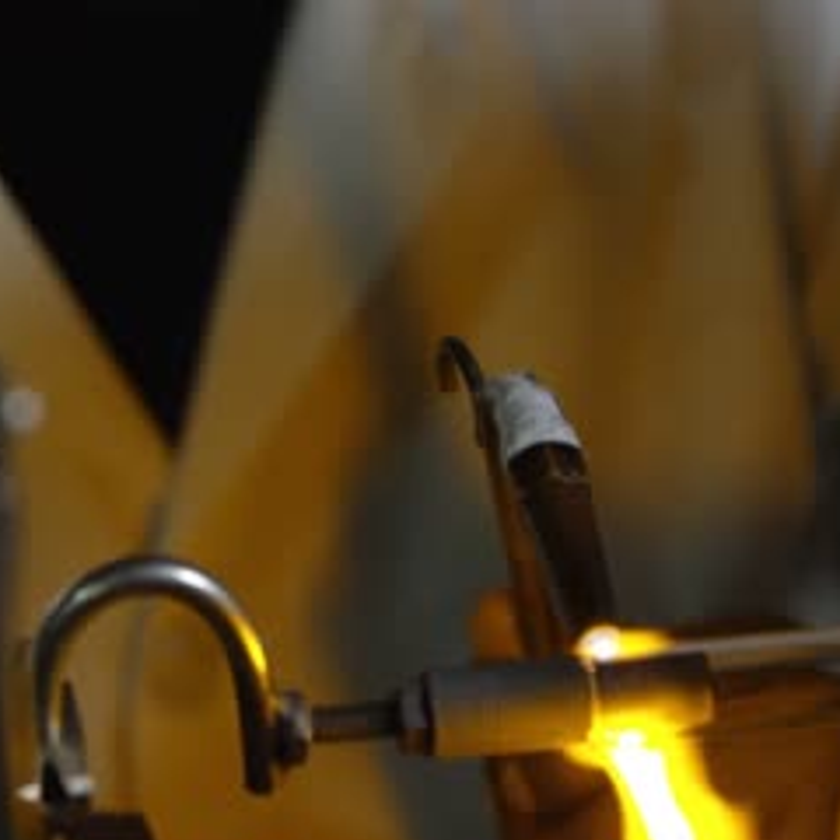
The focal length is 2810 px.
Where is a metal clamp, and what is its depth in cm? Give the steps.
Location: (225, 621)
Endpoints: (54, 607), (309, 722)
Apparent span = √((309 − 54)² + (722 − 607)²) = 280 px
Actual span ≈ 6.0 cm
Depth = focal length × actual span ÷ apparent span = 2810 × 6.0 ÷ 280 = 60.2 cm
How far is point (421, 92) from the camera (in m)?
0.867
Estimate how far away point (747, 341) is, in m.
0.894
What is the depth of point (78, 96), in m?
0.873
